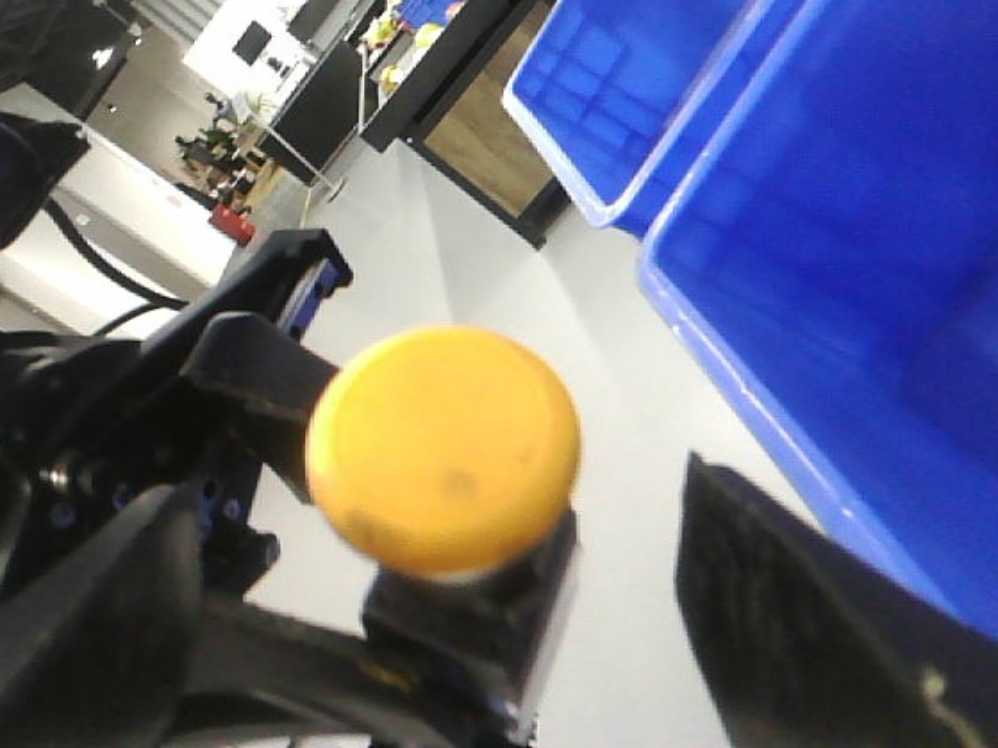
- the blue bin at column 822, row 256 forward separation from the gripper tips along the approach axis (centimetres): 33.2
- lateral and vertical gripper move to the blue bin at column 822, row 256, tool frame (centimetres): right: 19.8 / down: 6.6
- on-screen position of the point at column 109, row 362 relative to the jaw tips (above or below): above
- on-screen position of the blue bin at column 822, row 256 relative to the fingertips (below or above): above
